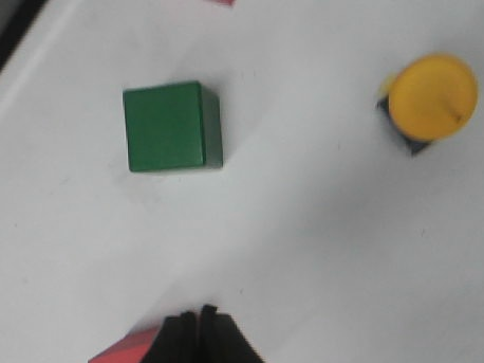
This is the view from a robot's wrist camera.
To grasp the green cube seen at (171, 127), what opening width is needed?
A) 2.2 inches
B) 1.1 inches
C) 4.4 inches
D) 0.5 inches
A
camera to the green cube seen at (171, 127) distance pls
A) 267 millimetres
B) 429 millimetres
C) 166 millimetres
A
